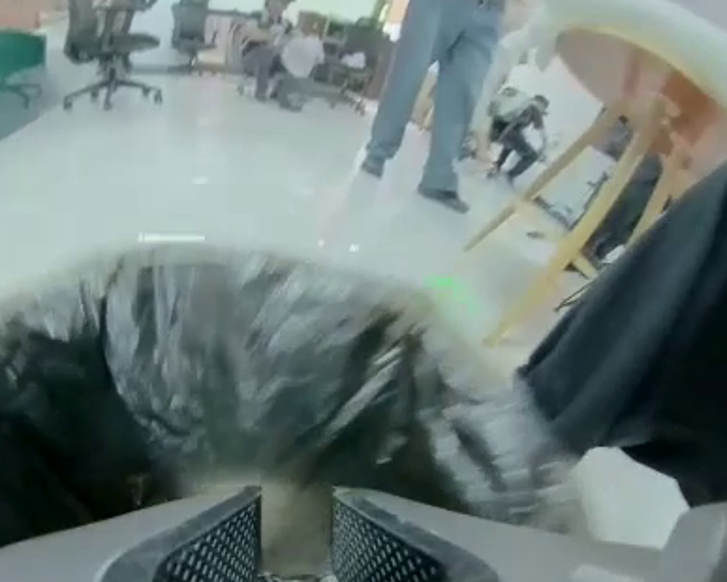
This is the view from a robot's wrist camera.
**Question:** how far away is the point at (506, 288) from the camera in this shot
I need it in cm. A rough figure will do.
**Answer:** approx. 115cm

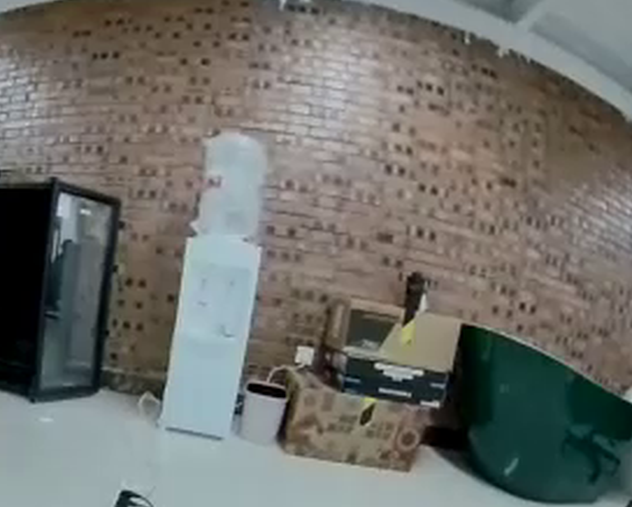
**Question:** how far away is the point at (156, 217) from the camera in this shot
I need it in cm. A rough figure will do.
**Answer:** approx. 180cm

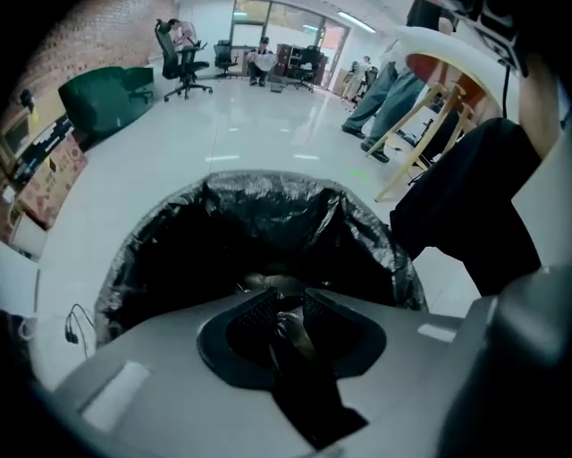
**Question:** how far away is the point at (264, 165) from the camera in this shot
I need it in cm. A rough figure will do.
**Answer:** approx. 54cm

